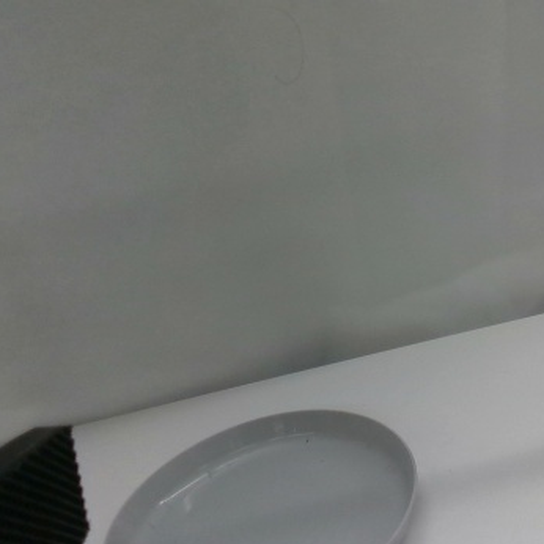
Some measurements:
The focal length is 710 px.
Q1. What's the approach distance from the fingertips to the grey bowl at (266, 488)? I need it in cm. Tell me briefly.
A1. Roughly 28.6 centimeters ahead of the tips.

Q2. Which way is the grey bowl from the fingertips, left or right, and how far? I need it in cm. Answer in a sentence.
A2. My estimate is 6.2 centimeters to the left.

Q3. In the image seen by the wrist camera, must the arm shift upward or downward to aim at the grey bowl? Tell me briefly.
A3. Down from the camera's view.

